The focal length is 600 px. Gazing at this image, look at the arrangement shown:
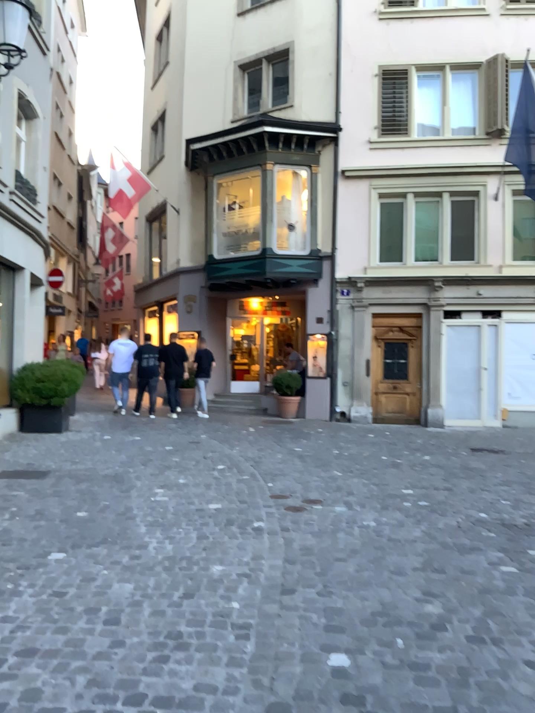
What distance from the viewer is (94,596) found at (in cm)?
320

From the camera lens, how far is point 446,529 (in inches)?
181

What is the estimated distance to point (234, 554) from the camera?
3.99 meters

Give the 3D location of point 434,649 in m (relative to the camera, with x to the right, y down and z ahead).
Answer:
(0.75, 1.34, 2.67)

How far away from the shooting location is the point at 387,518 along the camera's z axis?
16.3 ft

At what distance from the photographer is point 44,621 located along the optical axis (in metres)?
2.90

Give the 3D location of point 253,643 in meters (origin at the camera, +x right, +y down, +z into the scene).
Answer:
(-0.06, 1.33, 2.72)

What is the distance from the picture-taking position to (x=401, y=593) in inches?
131

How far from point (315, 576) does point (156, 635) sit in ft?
3.79

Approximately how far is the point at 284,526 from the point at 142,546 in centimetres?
116

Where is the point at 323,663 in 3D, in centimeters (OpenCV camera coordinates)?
(24, 133, 255)

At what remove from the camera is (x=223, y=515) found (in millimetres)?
4988

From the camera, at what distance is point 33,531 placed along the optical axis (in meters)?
4.34

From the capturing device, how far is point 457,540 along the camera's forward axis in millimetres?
4324
